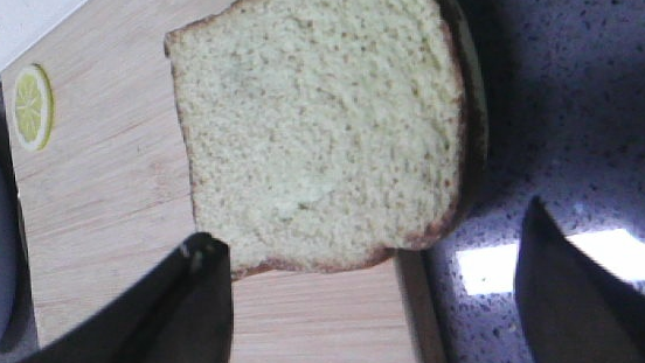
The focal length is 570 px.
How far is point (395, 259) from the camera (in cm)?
21.1
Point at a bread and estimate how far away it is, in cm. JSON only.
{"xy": [320, 114], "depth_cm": 20.8}
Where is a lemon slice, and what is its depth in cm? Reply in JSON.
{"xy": [33, 109], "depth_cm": 39.1}
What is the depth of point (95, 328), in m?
0.079
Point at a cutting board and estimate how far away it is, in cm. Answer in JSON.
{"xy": [117, 197], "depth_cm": 33.3}
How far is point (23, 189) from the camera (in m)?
0.415
